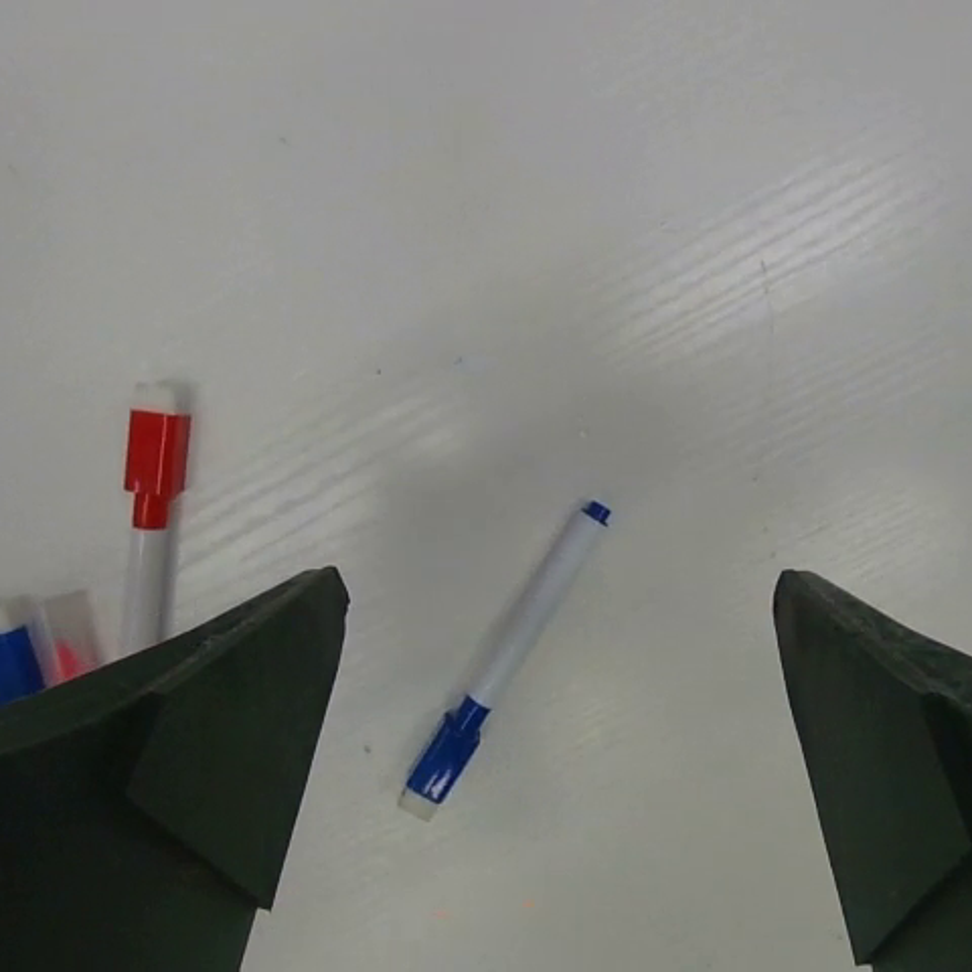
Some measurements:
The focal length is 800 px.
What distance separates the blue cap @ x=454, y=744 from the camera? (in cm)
Around 24.0 centimetres.
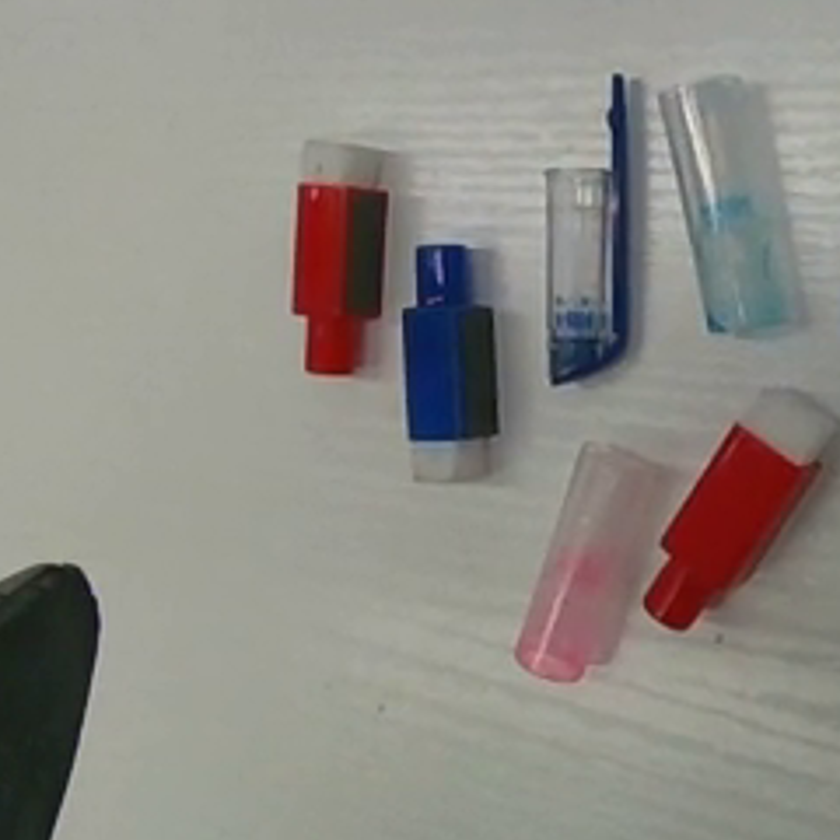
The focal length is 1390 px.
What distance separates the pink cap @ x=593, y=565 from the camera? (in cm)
Around 22.2 centimetres.
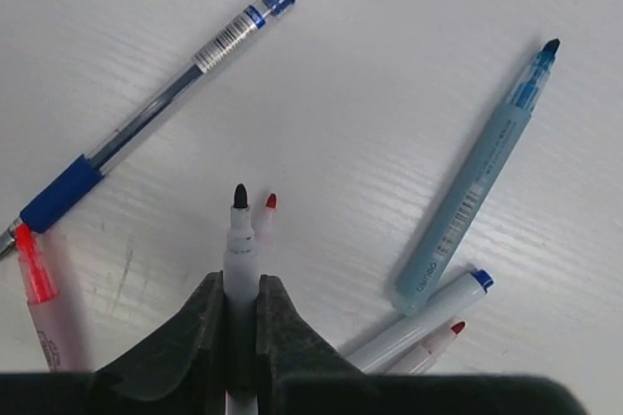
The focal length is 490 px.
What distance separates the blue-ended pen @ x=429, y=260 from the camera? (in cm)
Around 17.3 centimetres.
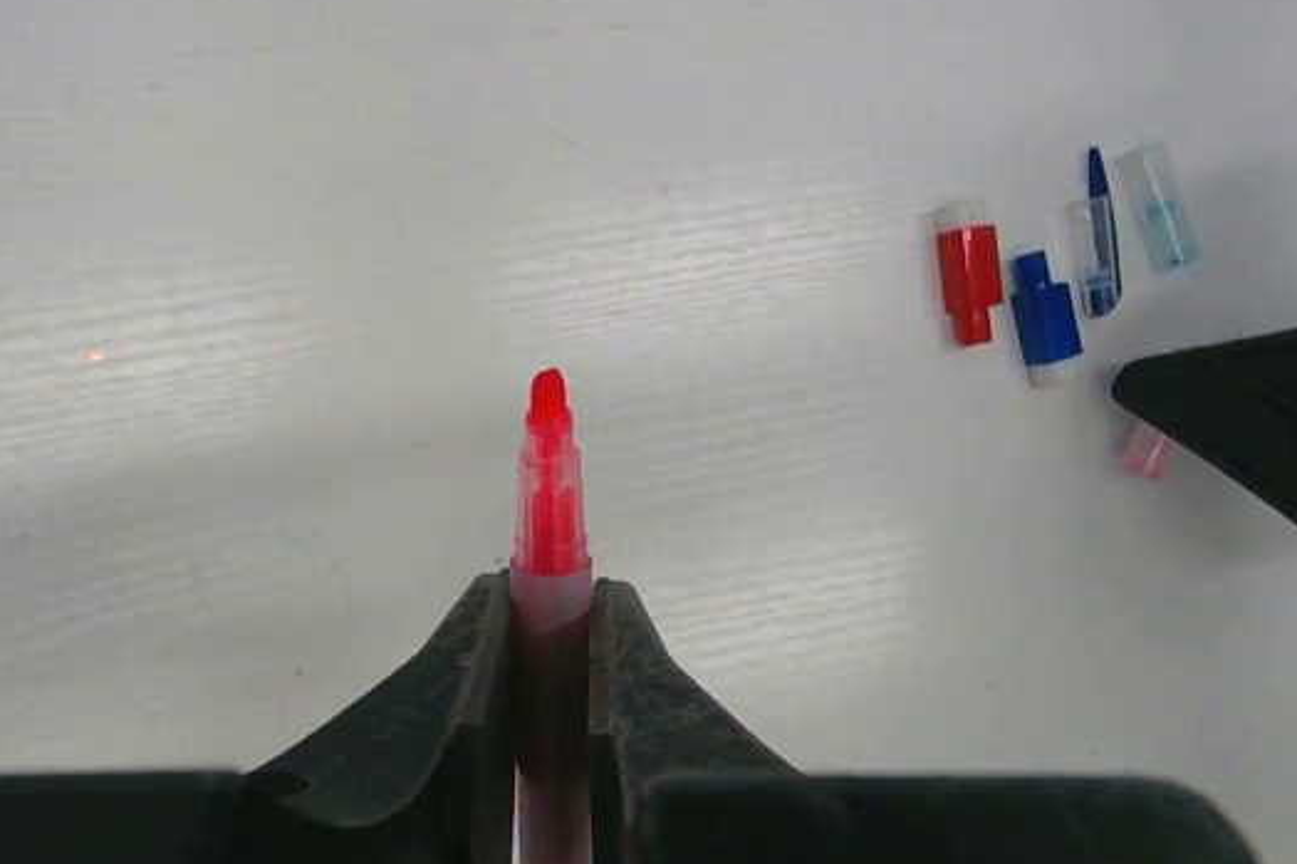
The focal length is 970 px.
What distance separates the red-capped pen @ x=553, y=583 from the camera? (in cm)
Around 12.5 centimetres.
